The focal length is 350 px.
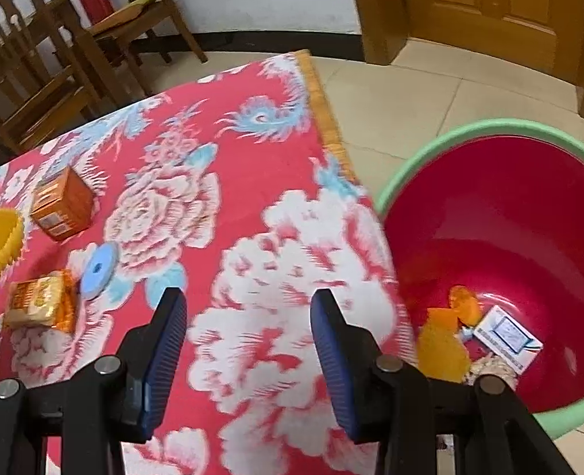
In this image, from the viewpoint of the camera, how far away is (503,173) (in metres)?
0.284

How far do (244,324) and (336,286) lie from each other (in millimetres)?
56

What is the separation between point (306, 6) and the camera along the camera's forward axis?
1232 mm

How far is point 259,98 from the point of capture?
333mm

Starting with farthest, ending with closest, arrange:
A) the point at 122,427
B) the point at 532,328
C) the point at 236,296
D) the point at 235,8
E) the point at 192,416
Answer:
the point at 235,8, the point at 532,328, the point at 236,296, the point at 192,416, the point at 122,427

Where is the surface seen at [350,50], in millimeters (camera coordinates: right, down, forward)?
(262, -764, 1305)

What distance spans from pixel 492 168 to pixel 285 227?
0.674 ft

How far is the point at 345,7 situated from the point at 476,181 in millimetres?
1186

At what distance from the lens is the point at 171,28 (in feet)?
5.622

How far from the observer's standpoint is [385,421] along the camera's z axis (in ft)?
0.226

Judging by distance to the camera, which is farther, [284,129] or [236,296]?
[284,129]

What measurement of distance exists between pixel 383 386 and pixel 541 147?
28.4 cm

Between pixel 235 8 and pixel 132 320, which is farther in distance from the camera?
pixel 235 8

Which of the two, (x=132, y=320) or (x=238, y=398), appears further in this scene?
(x=132, y=320)

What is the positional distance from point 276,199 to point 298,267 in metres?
0.060

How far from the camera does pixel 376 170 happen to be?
984 mm

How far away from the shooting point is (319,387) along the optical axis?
0.169 meters

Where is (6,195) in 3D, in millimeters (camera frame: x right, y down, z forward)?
(-403, -52, 379)

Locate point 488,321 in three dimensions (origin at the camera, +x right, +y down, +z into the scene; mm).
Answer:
(251, 110, 389)

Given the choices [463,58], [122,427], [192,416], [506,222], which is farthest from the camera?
[463,58]

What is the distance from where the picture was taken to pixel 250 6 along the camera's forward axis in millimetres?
1365

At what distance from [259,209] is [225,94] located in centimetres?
18.0

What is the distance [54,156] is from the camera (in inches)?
15.61
